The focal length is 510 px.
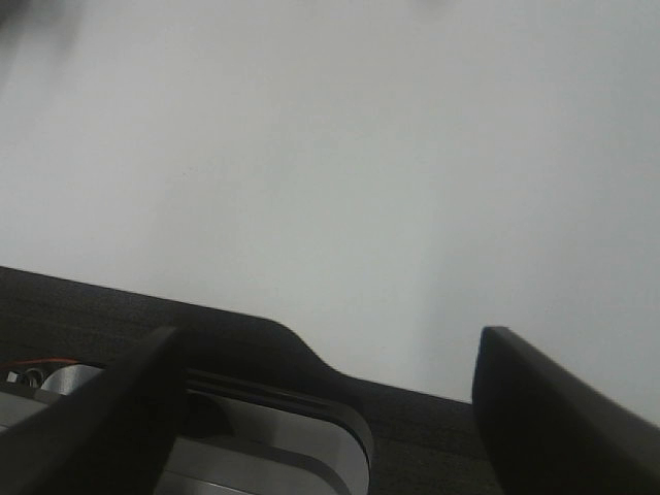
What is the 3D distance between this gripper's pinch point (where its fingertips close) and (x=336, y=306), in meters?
0.213

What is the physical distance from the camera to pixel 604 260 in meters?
0.310

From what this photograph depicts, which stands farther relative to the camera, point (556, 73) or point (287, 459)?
point (287, 459)

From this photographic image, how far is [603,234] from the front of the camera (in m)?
0.312

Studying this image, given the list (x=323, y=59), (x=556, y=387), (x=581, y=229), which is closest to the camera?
(x=556, y=387)

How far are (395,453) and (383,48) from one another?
939 mm

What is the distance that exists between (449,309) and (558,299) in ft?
0.210

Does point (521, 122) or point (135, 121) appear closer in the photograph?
point (521, 122)

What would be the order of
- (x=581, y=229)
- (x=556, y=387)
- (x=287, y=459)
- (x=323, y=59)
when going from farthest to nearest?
(x=287, y=459) > (x=323, y=59) > (x=581, y=229) > (x=556, y=387)

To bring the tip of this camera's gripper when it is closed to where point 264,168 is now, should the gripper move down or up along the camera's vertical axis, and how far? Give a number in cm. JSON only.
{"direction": "up", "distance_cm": 7.3}

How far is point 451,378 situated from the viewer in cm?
31.6

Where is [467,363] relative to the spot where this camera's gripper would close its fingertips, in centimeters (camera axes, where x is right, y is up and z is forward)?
(8.3, -5.0, 19.5)

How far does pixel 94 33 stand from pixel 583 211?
0.363 metres

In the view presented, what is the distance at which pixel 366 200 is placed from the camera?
13.31 inches

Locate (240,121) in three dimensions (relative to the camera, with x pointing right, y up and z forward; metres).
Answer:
(-0.063, 0.075, 0.360)

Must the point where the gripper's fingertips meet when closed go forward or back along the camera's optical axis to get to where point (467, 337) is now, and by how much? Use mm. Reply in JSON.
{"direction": "forward", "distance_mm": 197}

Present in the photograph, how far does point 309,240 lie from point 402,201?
6.6cm

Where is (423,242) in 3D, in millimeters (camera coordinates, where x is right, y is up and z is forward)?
(59, -9, 329)

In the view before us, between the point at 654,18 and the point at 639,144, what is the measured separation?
0.082 meters

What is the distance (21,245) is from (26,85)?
4.79 inches

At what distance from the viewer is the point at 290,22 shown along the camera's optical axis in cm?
36.4

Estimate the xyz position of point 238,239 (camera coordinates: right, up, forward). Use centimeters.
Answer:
(-6.2, -0.7, 34.9)

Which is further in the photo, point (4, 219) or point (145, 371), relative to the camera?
point (4, 219)

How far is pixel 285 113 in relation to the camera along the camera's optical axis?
355mm

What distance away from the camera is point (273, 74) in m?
0.360

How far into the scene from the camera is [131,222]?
36.4 cm

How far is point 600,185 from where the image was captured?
31.6 cm
